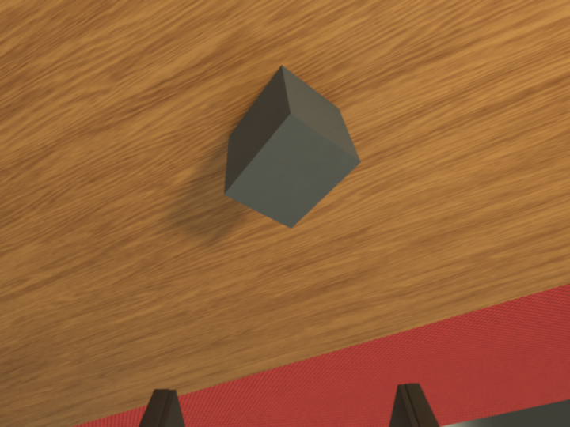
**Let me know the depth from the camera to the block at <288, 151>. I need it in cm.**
Around 18.2 centimeters

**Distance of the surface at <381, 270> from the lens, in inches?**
Around 14.3 inches

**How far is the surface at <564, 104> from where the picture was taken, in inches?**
Around 9.8 inches

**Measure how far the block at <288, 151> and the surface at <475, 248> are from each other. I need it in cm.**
Around 26.1 centimeters

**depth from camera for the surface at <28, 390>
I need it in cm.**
Around 49.0 centimeters

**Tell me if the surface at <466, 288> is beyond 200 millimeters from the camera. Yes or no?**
Yes

